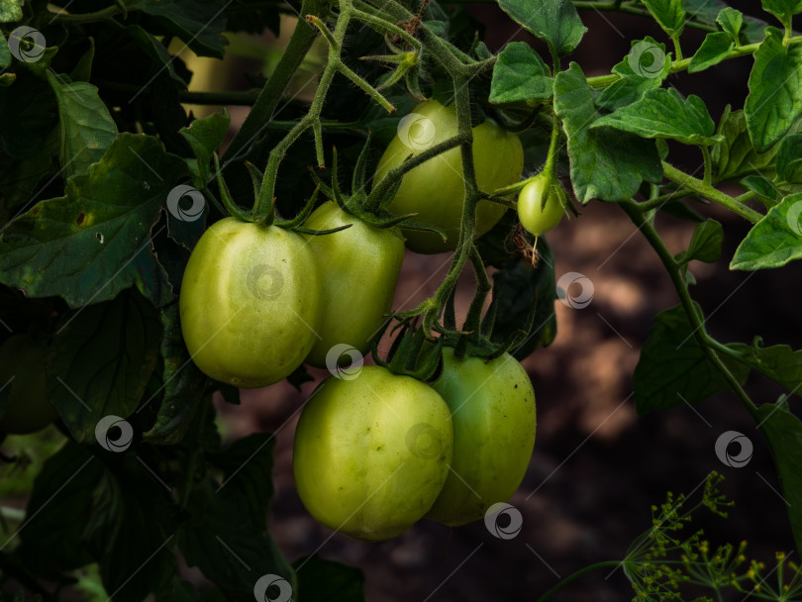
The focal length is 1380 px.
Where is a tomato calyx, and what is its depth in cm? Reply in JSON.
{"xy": [271, 212], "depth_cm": 49.2}
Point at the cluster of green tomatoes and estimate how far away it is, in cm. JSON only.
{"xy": [344, 309], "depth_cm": 51.1}
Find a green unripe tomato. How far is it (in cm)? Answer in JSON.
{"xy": [371, 451], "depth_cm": 50.0}
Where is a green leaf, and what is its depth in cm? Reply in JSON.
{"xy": [103, 361], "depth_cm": 55.1}
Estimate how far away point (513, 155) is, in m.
0.55
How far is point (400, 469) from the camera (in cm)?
49.8
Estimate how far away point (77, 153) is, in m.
0.53
